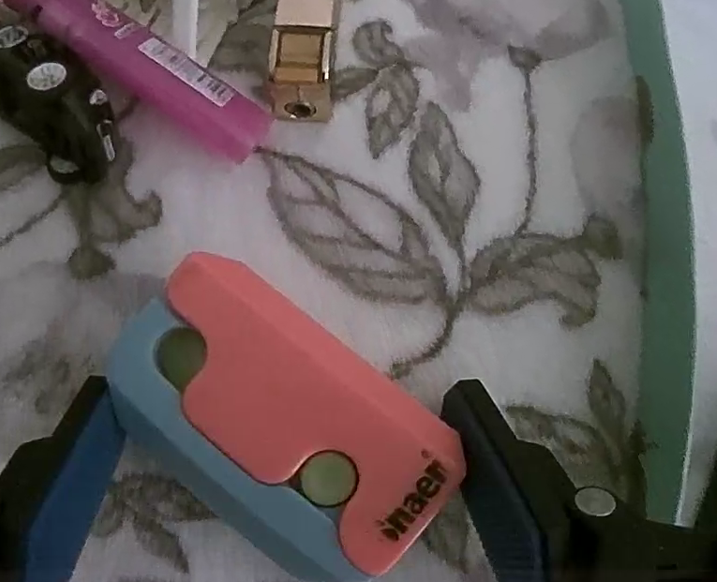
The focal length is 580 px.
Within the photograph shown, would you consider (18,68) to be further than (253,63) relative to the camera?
No

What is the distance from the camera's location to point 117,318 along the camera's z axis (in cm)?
13.0

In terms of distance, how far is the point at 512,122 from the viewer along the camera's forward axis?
14.8 cm

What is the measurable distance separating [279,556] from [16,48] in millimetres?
133

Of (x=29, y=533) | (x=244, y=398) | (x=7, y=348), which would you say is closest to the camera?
(x=29, y=533)

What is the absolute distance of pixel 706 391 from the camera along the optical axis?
12.8 centimetres

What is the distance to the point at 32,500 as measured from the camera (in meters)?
0.071

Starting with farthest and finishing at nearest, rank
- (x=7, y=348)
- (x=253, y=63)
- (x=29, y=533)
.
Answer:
(x=253, y=63) > (x=7, y=348) > (x=29, y=533)

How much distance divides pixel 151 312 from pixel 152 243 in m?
0.034

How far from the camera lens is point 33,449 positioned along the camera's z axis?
0.082m

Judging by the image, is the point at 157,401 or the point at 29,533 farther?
the point at 157,401

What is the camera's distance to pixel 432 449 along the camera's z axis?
0.101 m

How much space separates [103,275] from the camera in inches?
5.22

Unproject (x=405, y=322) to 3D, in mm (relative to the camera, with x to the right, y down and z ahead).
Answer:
(11, 7, 133)

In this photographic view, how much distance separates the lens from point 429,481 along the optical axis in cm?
9.9

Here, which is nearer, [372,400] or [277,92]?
[372,400]

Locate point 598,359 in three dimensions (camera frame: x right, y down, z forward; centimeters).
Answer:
(5.9, 1.7, 13.2)

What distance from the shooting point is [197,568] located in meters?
0.116

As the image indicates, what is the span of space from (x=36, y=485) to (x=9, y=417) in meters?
0.060

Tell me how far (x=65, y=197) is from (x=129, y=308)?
3.8 centimetres

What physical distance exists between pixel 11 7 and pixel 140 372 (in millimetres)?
98

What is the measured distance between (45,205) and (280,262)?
66mm

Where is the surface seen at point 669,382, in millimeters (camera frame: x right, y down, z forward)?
(67, 21, 110)
